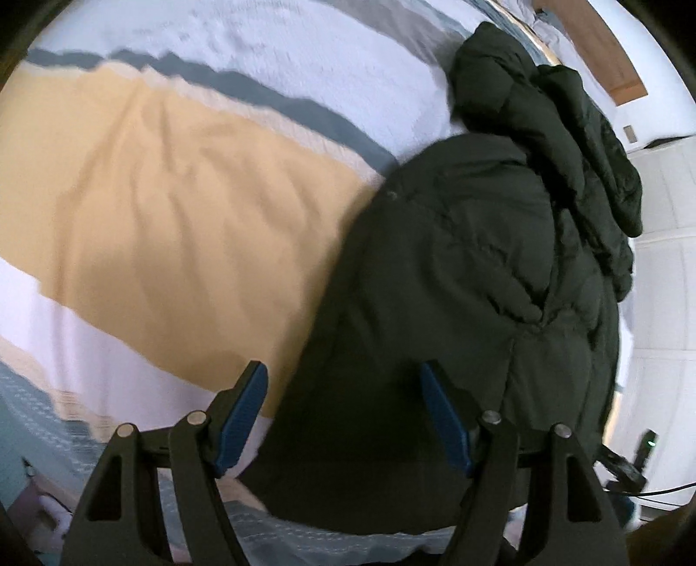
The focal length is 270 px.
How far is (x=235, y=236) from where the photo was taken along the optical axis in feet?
0.494

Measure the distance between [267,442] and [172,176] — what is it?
0.557 ft

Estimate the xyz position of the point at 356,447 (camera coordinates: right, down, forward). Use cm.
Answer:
(0.6, 7.5, 11.5)

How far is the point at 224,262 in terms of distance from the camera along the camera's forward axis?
0.146 metres

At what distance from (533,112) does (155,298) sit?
33.9 cm

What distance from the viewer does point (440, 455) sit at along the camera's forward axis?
0.112 m

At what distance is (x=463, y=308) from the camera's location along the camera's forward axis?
14.4 centimetres

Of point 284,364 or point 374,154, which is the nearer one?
point 284,364

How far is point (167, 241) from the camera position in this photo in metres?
0.131

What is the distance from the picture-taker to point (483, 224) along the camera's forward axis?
0.159 m

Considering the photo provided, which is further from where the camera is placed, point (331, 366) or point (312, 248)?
point (312, 248)

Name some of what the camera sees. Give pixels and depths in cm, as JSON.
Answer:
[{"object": "striped bed cover", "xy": [174, 209], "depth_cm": 13.3}, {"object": "dark puffer jacket", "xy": [470, 278], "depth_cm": 14.8}]

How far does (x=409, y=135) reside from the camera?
0.667ft

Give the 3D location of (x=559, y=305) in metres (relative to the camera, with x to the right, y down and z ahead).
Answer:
(0.181, 0.011, 0.171)

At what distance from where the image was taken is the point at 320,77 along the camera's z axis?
0.175 meters

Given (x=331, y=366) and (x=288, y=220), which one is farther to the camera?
(x=288, y=220)

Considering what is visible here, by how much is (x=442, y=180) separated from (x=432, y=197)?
1.9 centimetres

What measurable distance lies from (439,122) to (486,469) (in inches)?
11.18
